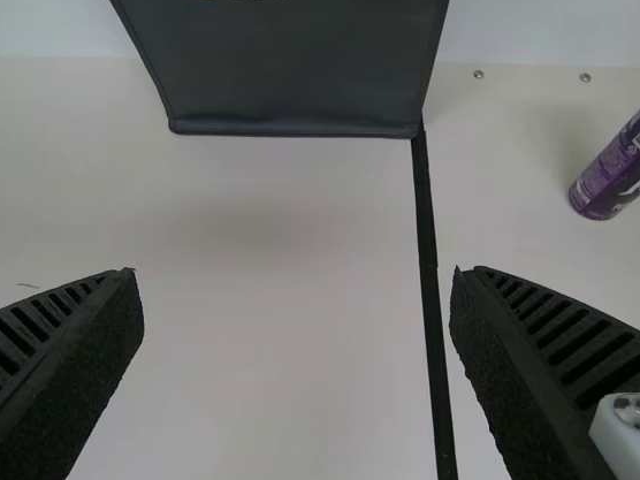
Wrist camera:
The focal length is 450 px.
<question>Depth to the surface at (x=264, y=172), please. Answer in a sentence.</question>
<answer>The surface at (x=264, y=172) appears at a camera distance of 51.9 cm.</answer>
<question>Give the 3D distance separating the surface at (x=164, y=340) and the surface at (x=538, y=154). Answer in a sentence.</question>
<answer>The straight-line distance between the surface at (x=164, y=340) and the surface at (x=538, y=154) is 46.3 cm.</answer>
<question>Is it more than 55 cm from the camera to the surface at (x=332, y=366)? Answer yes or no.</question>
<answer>No</answer>
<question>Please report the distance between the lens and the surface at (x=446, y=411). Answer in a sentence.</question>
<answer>From the lens, the surface at (x=446, y=411) is about 40.3 cm away.</answer>
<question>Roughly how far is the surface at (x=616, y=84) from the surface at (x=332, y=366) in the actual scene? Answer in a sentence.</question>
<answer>As the crow flies, the surface at (x=616, y=84) to the surface at (x=332, y=366) is 51.9 cm.</answer>
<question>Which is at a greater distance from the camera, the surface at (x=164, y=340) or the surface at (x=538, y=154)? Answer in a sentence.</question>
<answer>Comparing the surface at (x=538, y=154) and the surface at (x=164, y=340), the more distant object is the surface at (x=538, y=154).</answer>
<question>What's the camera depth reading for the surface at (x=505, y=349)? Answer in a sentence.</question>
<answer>The distance from the camera to the surface at (x=505, y=349) is 8.1 cm.</answer>
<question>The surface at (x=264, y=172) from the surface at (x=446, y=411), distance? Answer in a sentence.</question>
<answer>The distance from the surface at (x=264, y=172) to the surface at (x=446, y=411) is 31.5 cm.</answer>
